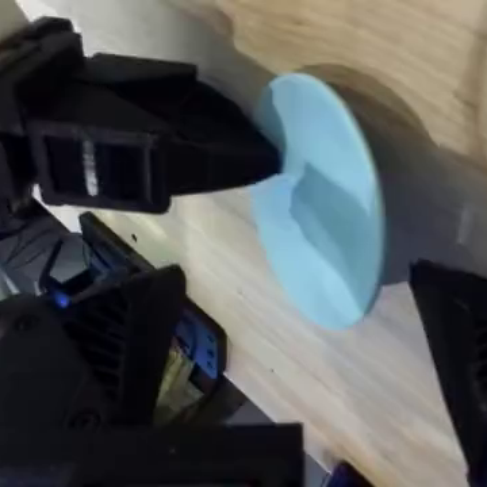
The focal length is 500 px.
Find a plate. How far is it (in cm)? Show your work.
Pixel: (332, 250)
Opposite edges: (286, 73), (346, 326)
Apparent span = sqrt((346 - 286)^2 + (326 - 73)^2) = 260 px
Real span ≈ 11.1 cm
Depth = focal length * real span / apparent span = 500 * 11.1 / 260 = 21.3 cm
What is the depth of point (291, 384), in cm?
37.3
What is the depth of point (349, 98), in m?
0.208
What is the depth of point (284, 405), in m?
0.398
